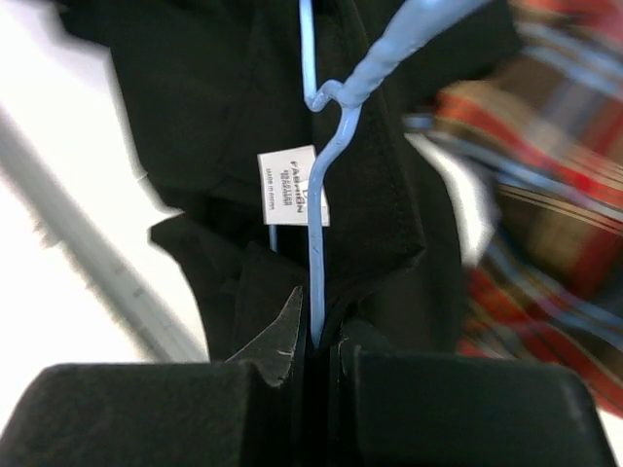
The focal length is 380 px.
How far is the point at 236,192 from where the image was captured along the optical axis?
20.7 centimetres

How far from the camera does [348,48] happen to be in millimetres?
141

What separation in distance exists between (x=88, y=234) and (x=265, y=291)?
22.0 centimetres

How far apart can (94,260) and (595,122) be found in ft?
1.276

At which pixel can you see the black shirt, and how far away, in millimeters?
[195,97], 216 millimeters

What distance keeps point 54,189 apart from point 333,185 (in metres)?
0.288

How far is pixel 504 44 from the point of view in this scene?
0.249 m

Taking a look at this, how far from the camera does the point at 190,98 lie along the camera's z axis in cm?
21.7

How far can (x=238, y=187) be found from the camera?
206 millimetres

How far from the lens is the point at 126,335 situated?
1.003ft

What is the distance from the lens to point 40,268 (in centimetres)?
31.1

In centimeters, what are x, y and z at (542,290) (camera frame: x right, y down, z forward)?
(14.7, 3.5, 24.6)

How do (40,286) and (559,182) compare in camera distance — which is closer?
(559,182)

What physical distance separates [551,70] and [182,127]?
254 mm

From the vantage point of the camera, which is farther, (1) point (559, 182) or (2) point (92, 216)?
(2) point (92, 216)

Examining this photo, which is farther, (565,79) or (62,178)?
(62,178)

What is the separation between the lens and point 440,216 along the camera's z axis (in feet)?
0.849

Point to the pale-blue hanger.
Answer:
(313, 263)

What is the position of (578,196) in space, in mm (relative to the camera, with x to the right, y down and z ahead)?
(161, -24, 232)
